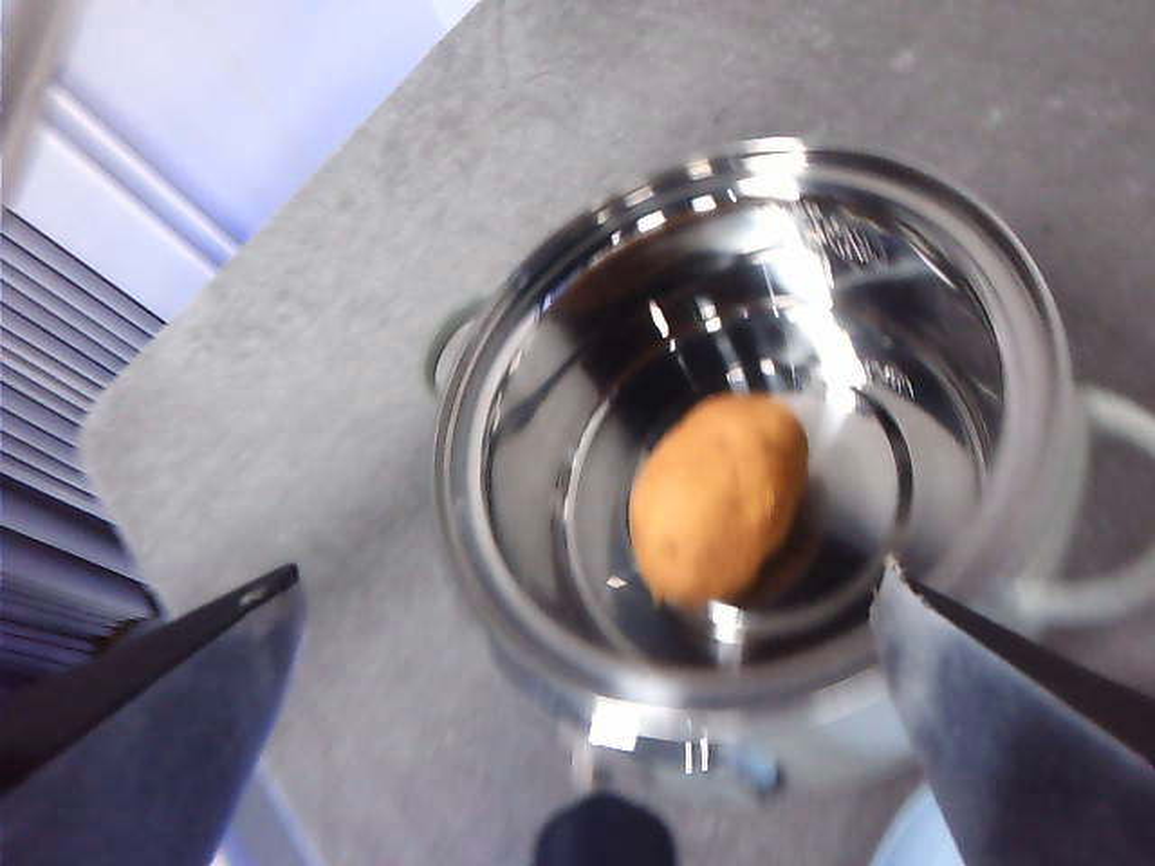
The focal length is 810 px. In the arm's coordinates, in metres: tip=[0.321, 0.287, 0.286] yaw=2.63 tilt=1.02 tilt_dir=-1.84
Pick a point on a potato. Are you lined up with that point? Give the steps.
Potato: pixel (717, 497)
Spot straight below the gripper: (810, 835)
Error right in the image: about -0.006 m
Error up in the image: about 0.104 m
Image right, in the arm's axes = (cos(yaw), sin(yaw)) = (cos(2.63), sin(2.63)) = (-0.872, 0.490)
Image up, in the arm's axes = (-sin(yaw), cos(yaw)) = (-0.490, -0.872)
Move = error right * image right + error up * image up = -0.006 * (-0.872, 0.490) + 0.104 * (-0.490, -0.872) = (-0.046, -0.094) m
Goal = tip + move = (0.321, 0.287) + (-0.046, -0.094) = (0.275, 0.193) m
Length of the move = sqrt((-0.046)^2 + (-0.094)^2) = 0.105 m
Lined up (within 0.02 m)? 0.105 >= 0.02, so no
